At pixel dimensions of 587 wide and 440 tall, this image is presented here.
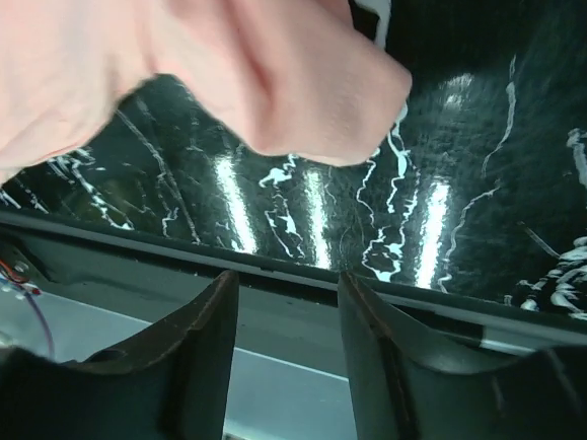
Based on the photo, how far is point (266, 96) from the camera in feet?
0.487

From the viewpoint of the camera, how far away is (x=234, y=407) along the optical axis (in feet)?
1.972

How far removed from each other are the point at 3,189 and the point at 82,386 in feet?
1.256

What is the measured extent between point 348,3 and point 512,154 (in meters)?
0.092

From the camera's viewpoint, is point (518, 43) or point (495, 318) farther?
point (495, 318)

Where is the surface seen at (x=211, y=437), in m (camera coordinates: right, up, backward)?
(-0.021, -0.054, -0.098)

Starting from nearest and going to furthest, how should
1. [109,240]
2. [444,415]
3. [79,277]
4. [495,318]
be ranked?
[444,415] → [495,318] → [109,240] → [79,277]

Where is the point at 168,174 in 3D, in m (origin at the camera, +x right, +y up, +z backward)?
(-0.080, 0.029, -0.253)

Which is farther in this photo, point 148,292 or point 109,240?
point 148,292

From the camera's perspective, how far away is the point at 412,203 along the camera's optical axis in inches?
8.04

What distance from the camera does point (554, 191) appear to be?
17.3 centimetres

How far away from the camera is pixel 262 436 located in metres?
0.677

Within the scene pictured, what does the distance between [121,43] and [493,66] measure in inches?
5.69

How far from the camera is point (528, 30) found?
5.27 inches

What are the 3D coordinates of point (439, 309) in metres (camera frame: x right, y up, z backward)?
(0.097, -0.059, -0.262)

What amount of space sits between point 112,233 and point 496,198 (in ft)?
0.965

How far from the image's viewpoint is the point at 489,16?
0.442 ft

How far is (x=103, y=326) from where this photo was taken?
52.3cm

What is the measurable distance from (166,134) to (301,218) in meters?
0.092

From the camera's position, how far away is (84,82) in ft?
0.636

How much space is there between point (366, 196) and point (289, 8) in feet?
0.358

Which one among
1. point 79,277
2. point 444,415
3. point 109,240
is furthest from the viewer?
point 79,277

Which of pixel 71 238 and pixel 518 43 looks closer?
pixel 518 43
